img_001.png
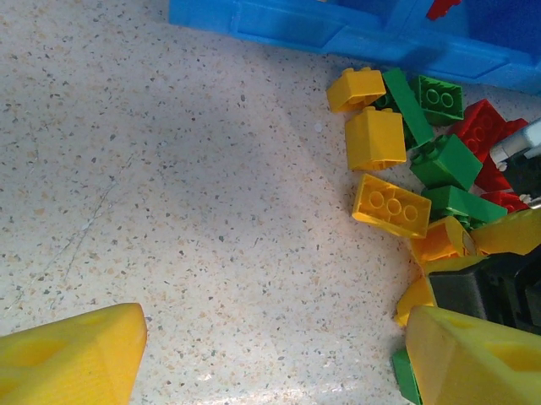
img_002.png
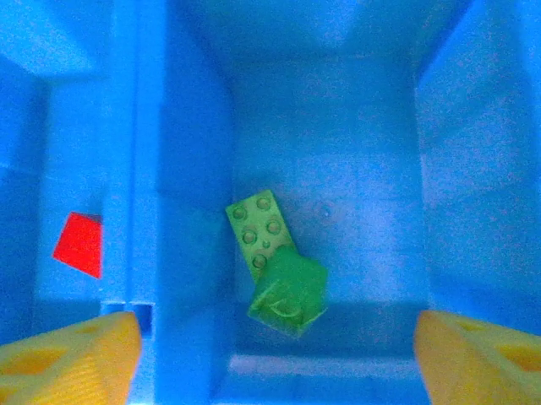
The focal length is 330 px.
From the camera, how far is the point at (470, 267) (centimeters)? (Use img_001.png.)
18.9
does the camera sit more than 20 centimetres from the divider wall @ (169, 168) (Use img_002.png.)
no
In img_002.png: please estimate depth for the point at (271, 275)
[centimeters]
17.8
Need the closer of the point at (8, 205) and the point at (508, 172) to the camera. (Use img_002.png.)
point at (508, 172)
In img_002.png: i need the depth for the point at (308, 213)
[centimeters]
22.2
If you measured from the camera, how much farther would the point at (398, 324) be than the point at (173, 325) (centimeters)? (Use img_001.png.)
5.3
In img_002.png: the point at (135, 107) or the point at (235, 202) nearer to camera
point at (135, 107)
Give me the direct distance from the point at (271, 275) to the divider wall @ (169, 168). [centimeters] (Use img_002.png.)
7.9
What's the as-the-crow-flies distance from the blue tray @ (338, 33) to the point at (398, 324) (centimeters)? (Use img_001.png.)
22.4
